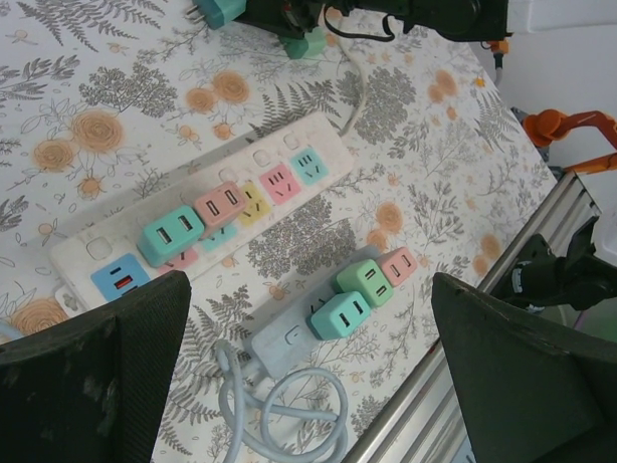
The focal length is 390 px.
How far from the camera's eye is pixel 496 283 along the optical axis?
0.542 m

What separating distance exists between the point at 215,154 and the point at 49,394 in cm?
34.8

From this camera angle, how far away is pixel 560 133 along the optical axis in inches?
28.06

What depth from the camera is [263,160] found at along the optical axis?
1.263ft

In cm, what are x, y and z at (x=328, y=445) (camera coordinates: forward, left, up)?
(33.1, -1.7, -18.1)

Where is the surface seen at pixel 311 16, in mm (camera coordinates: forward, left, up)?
(414, -3, 228)

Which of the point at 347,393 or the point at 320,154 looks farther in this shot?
the point at 320,154

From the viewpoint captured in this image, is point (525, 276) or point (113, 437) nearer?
point (113, 437)

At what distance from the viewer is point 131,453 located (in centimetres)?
10.1

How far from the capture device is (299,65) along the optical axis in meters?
0.484

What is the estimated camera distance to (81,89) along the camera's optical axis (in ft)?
1.152

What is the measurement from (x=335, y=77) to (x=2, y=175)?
0.374m

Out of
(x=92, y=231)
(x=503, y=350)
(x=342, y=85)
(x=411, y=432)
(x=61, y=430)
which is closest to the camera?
(x=61, y=430)

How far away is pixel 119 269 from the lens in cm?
29.9

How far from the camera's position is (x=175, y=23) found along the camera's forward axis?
41.6 centimetres

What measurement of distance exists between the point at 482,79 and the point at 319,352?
0.555 m

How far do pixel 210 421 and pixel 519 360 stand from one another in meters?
0.303

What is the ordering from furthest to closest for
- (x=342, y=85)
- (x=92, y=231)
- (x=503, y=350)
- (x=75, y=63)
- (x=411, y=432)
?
(x=342, y=85), (x=411, y=432), (x=75, y=63), (x=92, y=231), (x=503, y=350)

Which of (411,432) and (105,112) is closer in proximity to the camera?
(105,112)

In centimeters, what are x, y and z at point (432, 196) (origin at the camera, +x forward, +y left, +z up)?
(53.1, -16.7, 4.7)

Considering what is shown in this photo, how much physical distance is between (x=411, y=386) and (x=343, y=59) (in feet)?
1.363

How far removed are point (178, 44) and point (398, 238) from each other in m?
0.329

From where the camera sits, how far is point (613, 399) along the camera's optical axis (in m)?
0.061
